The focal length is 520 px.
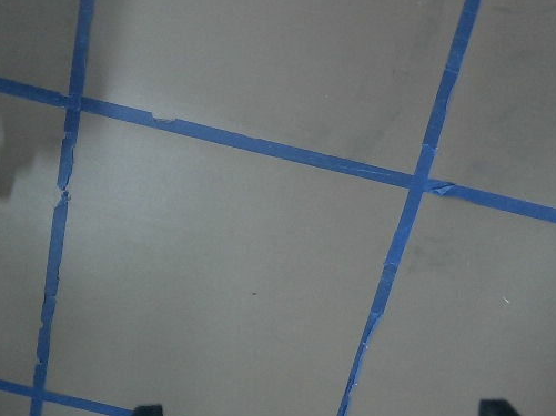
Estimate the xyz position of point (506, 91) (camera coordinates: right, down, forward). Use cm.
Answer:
(15.0, -7.6, 34.0)

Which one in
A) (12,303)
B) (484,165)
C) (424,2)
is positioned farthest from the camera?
(12,303)

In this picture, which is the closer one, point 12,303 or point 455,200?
point 455,200

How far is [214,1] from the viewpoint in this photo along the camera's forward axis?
33.7cm

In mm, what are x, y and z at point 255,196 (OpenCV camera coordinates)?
(-16, -8, 365)

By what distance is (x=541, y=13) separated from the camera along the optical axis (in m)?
0.329

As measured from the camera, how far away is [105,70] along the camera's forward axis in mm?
351

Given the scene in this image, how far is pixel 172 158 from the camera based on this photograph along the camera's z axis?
362mm

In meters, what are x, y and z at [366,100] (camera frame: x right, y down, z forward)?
(0.059, -0.072, 0.347)

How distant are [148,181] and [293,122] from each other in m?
0.111

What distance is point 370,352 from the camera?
1.275 feet

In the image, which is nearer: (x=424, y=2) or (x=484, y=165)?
(x=424, y=2)

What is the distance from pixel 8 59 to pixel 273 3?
0.182 metres

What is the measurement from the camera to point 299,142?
35.5 cm

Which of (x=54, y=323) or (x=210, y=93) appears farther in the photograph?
(x=54, y=323)

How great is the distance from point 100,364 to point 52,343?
40 mm

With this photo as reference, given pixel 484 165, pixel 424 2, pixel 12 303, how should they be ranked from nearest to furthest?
pixel 424 2 < pixel 484 165 < pixel 12 303

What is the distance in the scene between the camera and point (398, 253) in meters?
0.369

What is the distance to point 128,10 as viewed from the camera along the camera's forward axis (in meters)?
0.341

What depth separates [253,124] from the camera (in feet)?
1.161

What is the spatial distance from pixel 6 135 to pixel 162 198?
11.7cm

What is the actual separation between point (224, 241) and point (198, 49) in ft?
0.436

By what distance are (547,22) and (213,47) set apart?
0.702ft
